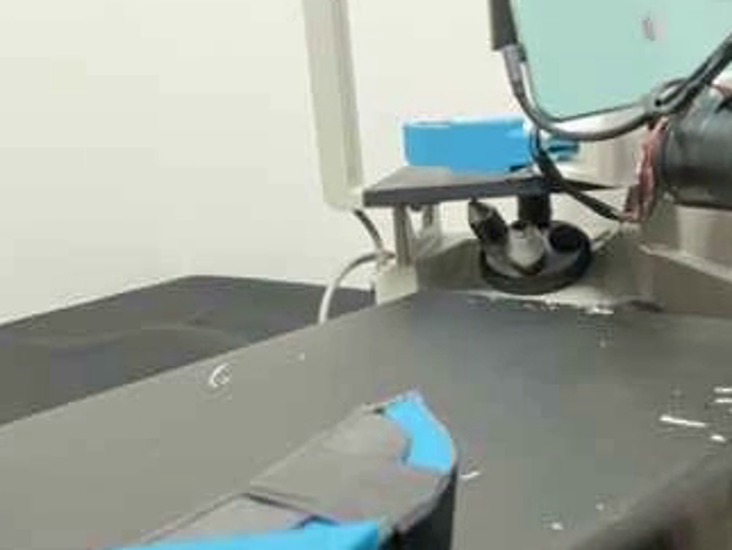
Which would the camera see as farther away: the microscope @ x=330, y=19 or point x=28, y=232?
Point x=28, y=232
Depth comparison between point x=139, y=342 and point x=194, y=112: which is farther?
Point x=194, y=112
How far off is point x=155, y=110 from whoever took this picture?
1.312 meters
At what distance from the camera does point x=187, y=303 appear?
1.131 meters
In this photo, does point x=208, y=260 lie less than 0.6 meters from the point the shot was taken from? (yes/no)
No
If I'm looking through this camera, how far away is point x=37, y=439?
0.381 meters
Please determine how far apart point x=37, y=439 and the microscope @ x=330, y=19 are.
0.399 meters
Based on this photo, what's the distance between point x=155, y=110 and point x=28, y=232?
0.248 meters
